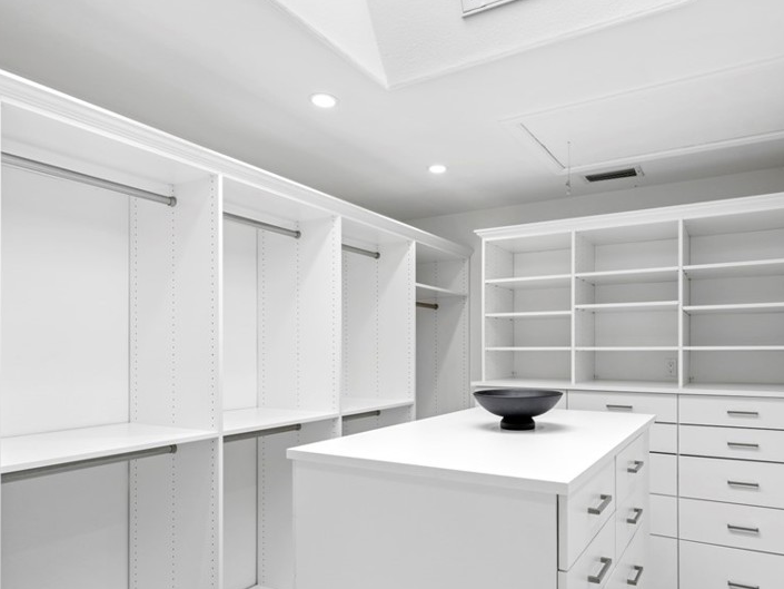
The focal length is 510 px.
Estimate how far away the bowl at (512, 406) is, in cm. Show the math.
Endpoints: (473, 394), (563, 394)
Real span ~ 31.1 cm
Span in the image = 563 - 473 = 90 px
Distance = focal length * real span / span in the image = 510 * 31.1 / 90 = 176.2 cm
